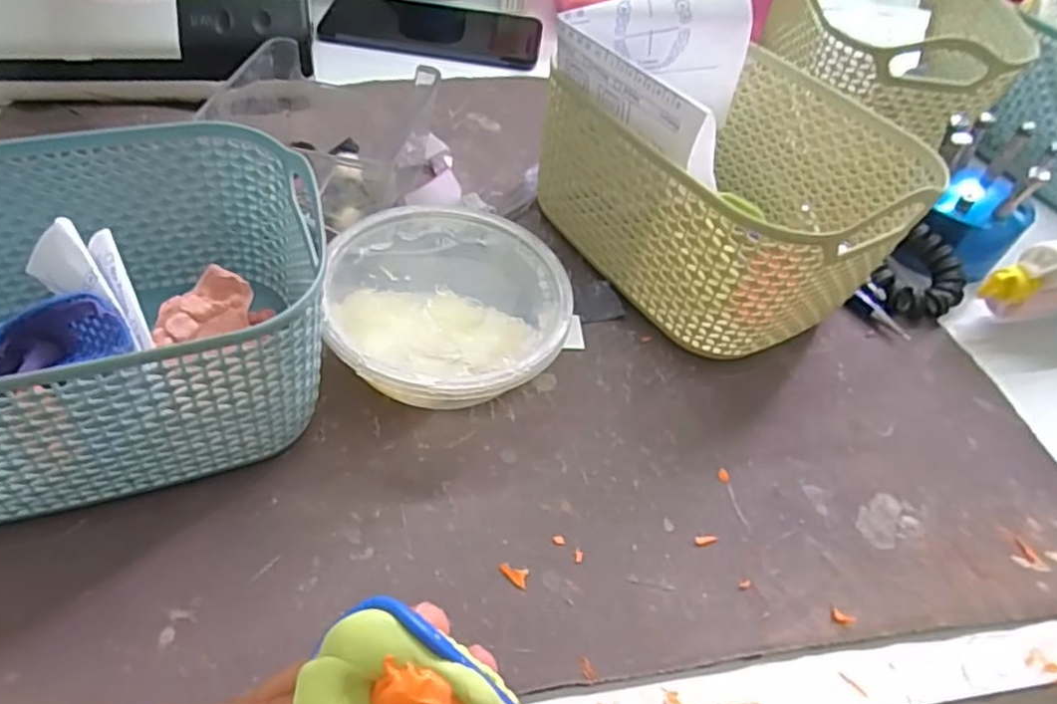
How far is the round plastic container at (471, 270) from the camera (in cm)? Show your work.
Opposite edges: (321, 307), (573, 307)
Actual size ≈ 10.7 cm
Apparent size = 573 − 321 = 252 px
Focal length ≈ 700 px
Depth = focal length × actual size / apparent size = 700 × 10.7 / 252 = 29.7 cm
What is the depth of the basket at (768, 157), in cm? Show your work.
Opposite edges: (538, 185), (946, 185)
Actual size ≈ 19.4 cm
Apparent size = 946 − 538 = 408 px
Depth = focal length × actual size / apparent size = 700 × 19.4 / 408 = 33.3 cm
